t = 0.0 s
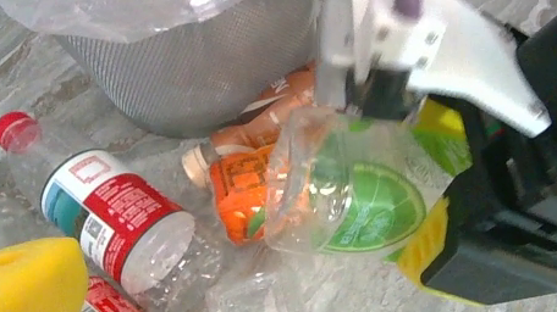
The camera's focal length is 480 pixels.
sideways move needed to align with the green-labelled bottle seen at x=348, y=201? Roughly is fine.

1 centimetre right

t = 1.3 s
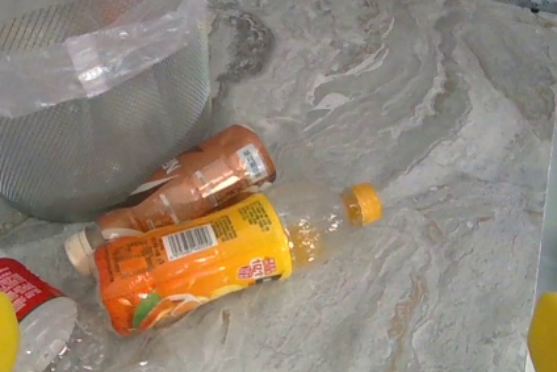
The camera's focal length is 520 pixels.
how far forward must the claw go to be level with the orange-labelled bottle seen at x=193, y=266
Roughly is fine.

19 centimetres

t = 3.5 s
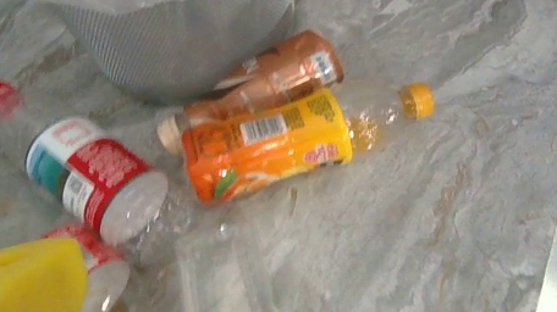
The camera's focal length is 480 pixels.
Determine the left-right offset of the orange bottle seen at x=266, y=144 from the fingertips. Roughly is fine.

4 centimetres left

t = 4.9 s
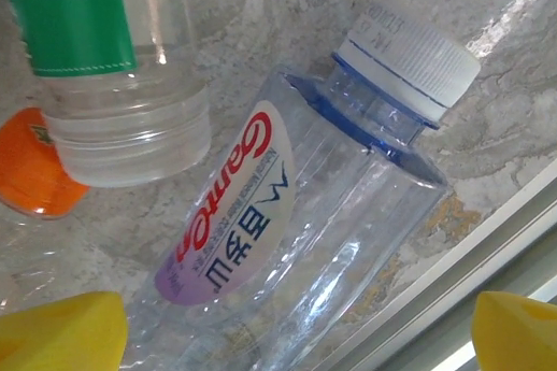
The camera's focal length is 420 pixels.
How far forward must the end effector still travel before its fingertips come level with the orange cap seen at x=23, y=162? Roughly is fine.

3 centimetres

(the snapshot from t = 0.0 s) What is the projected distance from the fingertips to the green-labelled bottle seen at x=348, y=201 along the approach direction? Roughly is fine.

9 centimetres

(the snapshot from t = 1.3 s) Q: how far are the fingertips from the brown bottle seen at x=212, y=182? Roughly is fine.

29 centimetres

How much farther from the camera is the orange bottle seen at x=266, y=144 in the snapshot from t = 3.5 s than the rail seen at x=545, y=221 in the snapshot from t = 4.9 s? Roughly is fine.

20 centimetres

